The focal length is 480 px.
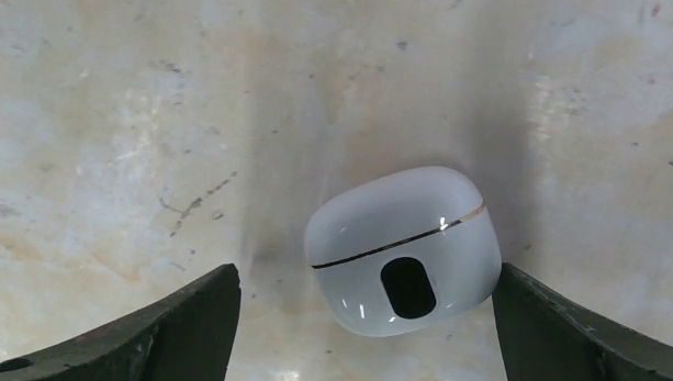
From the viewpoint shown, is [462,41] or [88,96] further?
[88,96]

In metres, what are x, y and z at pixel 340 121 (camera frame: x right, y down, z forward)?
(0.002, -0.021, 0.143)

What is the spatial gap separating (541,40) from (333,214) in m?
0.08

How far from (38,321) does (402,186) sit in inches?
5.66

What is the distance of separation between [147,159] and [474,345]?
12.3 cm

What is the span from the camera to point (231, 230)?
15.8cm

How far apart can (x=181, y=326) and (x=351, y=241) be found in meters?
0.05

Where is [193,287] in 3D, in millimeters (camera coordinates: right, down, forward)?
(-35, 24, 120)

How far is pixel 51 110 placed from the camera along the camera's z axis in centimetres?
15.7

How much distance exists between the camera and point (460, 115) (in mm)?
137

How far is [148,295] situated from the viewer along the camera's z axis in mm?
169

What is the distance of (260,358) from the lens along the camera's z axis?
0.552 feet

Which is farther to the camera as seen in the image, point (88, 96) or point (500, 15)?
point (88, 96)

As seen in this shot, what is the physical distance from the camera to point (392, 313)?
0.429 ft

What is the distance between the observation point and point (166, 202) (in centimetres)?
15.9

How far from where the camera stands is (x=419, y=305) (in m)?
0.13

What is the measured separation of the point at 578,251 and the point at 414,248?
0.06 meters

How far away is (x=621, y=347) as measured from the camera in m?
0.08

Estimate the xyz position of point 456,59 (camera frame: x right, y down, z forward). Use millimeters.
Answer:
(34, -37, 134)

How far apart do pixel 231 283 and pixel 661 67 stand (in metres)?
0.14

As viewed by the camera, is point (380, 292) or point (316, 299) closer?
point (380, 292)
